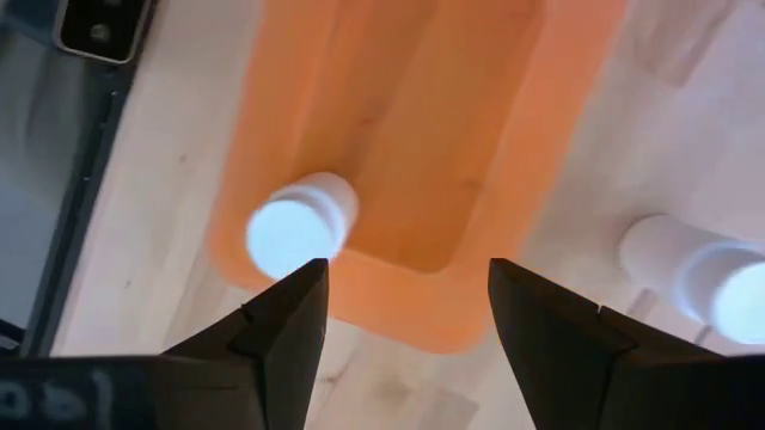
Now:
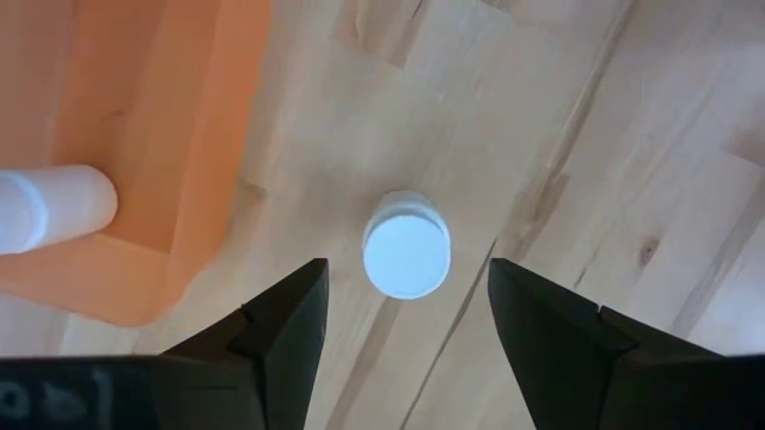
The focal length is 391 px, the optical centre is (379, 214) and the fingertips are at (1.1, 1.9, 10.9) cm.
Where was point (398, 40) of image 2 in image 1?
[683, 60]
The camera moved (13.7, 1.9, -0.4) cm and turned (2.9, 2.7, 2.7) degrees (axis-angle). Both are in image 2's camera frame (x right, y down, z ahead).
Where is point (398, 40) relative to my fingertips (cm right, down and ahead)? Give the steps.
Same point in image 1: (683, 60)
Lens distortion: small
Corrected for the turn = (683, 60) rotated by (-2.9, -2.7, -2.7) degrees = (643, 74)
Disparity in x = 643 - 398 = 245 px
Pixels from centre = 643 - 379 = 264 px
Depth = (focal length * move right - pixels from centre * move ahead) / disparity = (391 * 13.7 - 264 * (-0.4)) / 245 = (5356.7 - (-105.6)) / 245 = 5462.3 / 245 = 22.3 cm
Right of the camera = (x - centre x) * depth / focal length = (398 - 379) * 22.3 / 391 = 1.1 cm
Down from the camera = (y - centre y) * depth / focal length = (40 - 214) * 22.3 / 391 = -9.9 cm
From the fingertips = (right, down, depth) - fingertips = (1.1, -9.9, 22.3) - (1.1, 1.9, 10.9) = (0.0, -11.8, 11.4) cm
Would the fingertips close on that exact spot? no
